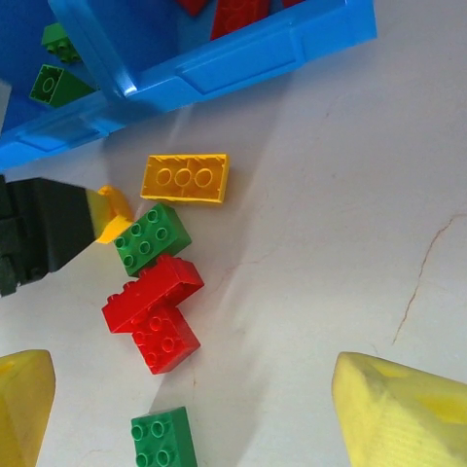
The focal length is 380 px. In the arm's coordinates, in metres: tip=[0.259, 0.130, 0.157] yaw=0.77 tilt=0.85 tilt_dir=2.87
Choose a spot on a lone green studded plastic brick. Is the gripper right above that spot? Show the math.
Lone green studded plastic brick: pixel (161, 428)
Spot straight below the gripper: (318, 346)
Gap right in the image ≈ -0.090 m
Gap up in the image ≈ -0.049 m
Image right, in the arm's axes = (cos(yaw), sin(yaw)) = (cos(0.77), sin(0.77)) = (0.718, 0.696)
Image up, in the arm's axes = (-sin(yaw), cos(yaw)) = (-0.696, 0.718)
Move = gap right × image right + gap up × image up = -0.090 × (0.718, 0.696) + (-0.049) × (-0.696, 0.718) = (-0.031, -0.098) m
New position = tip + move = (0.259, 0.130) + (-0.031, -0.098) = (0.228, 0.032) m
Length of the move = √((-0.031)² + (-0.098)²) = 0.103 m
Lined up (within 0.02 m)? 0.103 ≥ 0.02, so no
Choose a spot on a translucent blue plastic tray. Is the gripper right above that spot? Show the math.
Translucent blue plastic tray: pixel (269, 49)
Spot straight below the gripper: (318, 346)
Gap right in the image ≈ -0.006 m
Gap up in the image ≈ 0.166 m
Image right, in the arm's axes = (cos(yaw), sin(yaw)) = (cos(0.77), sin(0.77)) = (0.718, 0.696)
Image up, in the arm's axes = (-sin(yaw), cos(yaw)) = (-0.696, 0.718)
Move = gap right × image right + gap up × image up = -0.006 × (0.718, 0.696) + 0.166 × (-0.696, 0.718) = (-0.120, 0.115) m
New position = tip + move = (0.259, 0.130) + (-0.120, 0.115) = (0.139, 0.245) m
Length of the move = √((-0.120)² + 0.115²) = 0.166 m
Lined up (within 0.02 m)? 0.166 ≥ 0.02, so no
